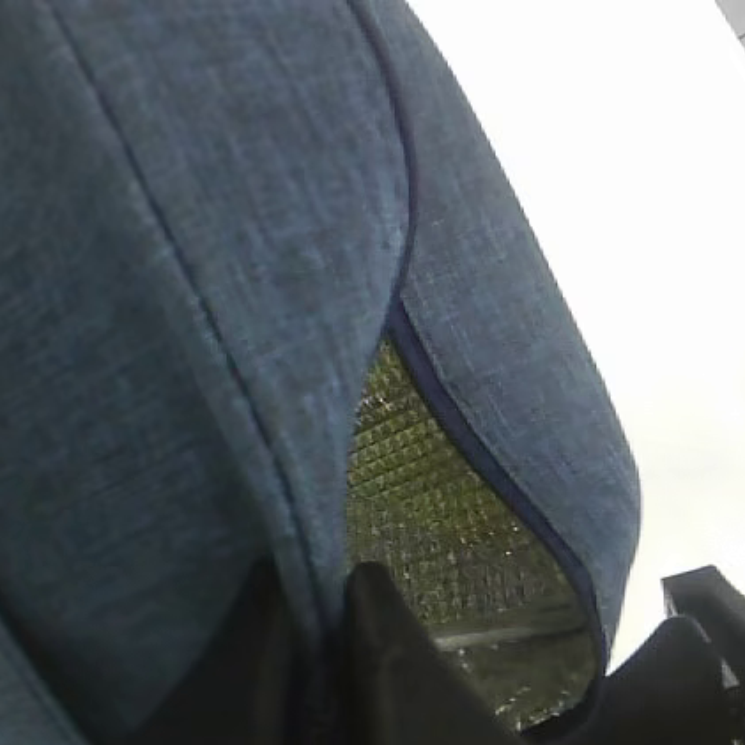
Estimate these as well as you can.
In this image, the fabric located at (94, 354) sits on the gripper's left.
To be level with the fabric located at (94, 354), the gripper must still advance 0.5 cm.
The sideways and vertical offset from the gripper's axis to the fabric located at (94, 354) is 3.0 cm to the left and 3.9 cm up.
